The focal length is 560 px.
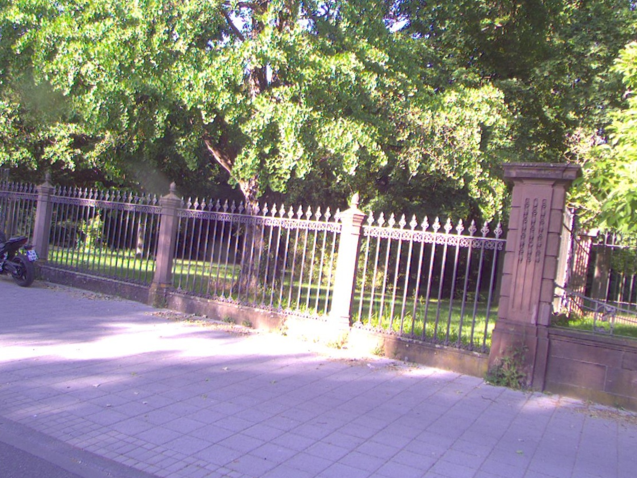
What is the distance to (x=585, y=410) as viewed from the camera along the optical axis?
21.1ft

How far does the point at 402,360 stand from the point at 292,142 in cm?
342

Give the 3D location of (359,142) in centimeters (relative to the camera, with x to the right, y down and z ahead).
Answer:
(65, -146, 903)

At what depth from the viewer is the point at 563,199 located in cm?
707

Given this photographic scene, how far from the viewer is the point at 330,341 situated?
8.32 meters

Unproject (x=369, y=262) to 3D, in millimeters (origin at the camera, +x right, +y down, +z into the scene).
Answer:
(733, 337, 8378)

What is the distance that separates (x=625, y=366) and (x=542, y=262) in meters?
1.46

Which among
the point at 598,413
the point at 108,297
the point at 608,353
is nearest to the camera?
the point at 598,413

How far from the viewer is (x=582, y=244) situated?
46.4 ft

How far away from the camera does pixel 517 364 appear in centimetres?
706

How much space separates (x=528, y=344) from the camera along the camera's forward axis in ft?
23.2

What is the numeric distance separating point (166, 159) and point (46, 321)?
73.9 ft

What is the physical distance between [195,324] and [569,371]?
5385 mm

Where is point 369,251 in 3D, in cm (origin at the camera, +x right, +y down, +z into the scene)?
(76, 19, 845)

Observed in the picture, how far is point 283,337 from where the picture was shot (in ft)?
28.7

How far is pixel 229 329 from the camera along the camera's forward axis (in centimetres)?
877

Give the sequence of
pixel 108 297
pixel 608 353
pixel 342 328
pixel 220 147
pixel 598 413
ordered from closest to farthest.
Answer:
pixel 598 413 < pixel 608 353 < pixel 342 328 < pixel 108 297 < pixel 220 147

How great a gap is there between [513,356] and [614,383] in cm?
112

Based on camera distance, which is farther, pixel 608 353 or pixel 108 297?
pixel 108 297

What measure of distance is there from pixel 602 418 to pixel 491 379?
1.33 meters

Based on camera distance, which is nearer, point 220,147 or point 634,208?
point 634,208

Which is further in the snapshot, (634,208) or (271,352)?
(271,352)

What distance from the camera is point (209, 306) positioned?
31.4ft
